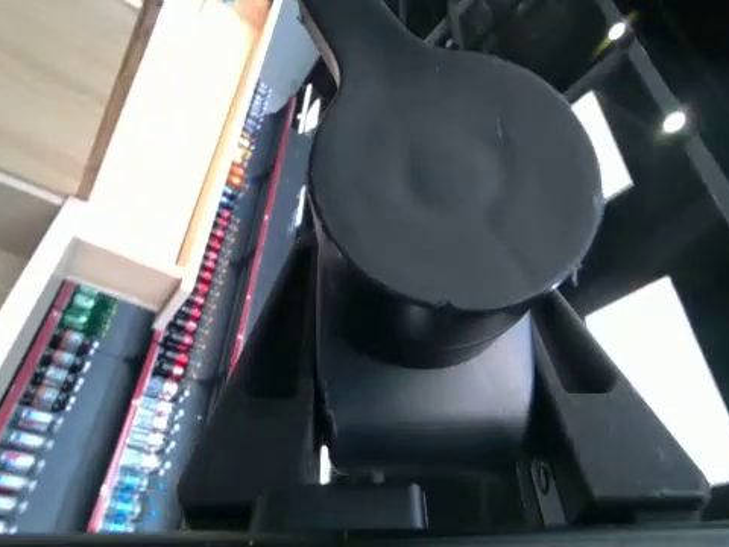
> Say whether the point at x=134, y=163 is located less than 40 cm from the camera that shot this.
no
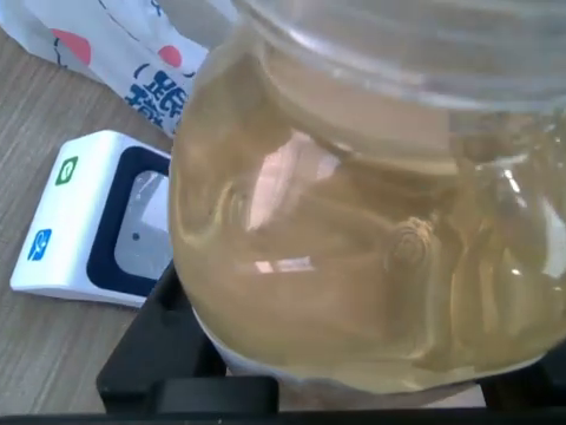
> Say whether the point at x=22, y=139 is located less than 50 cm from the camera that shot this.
yes
